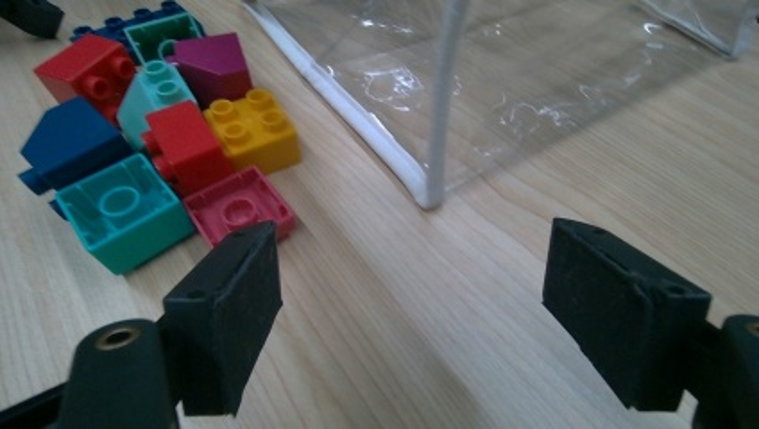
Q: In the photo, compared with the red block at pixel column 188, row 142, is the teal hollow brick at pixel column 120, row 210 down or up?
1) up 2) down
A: 2) down
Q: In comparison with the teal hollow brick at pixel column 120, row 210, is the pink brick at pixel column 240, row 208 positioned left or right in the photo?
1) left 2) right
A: 2) right
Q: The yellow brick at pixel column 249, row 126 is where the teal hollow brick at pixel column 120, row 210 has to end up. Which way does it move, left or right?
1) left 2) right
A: 2) right
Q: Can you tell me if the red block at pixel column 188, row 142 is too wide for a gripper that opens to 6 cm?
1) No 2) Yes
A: 1) No
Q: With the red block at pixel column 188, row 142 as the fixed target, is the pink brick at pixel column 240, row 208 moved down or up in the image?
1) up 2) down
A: 1) up
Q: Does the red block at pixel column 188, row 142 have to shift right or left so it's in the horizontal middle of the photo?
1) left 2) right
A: 2) right
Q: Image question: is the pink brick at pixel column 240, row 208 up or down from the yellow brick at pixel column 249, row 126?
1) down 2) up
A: 1) down
